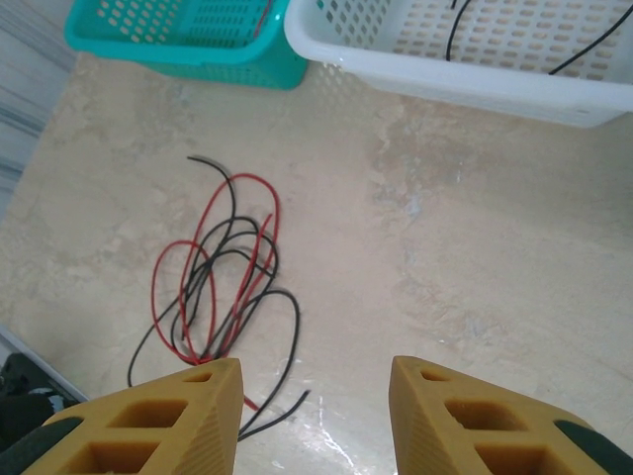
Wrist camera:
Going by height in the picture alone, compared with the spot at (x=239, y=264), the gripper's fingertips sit lower.
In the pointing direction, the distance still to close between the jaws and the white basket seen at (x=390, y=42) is 0.336m.
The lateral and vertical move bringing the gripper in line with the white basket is 0.066m right and 0.071m up.
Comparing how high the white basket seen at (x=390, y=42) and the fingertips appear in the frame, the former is higher.
